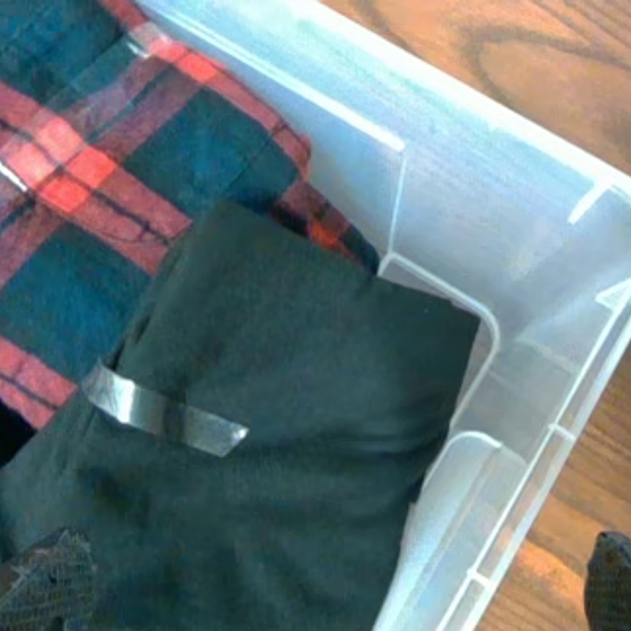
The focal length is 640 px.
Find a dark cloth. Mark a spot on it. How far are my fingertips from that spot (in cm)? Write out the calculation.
Where the fingertips would meet: pixel (336, 582), depth ≈ 9.5 cm
Dark cloth: pixel (247, 540), depth ≈ 20.1 cm
Ahead = object depth - fingertip depth = 20.1 - 9.5 = 10.6 cm
Right of the fingertips ≈ -2.9 cm
Down from the fingertips ≈ 2.6 cm
Distance = √(ahead² + right² + down²) = √(10.6² + (-2.9)² + 2.6²) = 11.3 cm
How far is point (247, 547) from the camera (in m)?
0.200
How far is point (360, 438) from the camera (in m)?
0.215
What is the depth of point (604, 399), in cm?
33.4
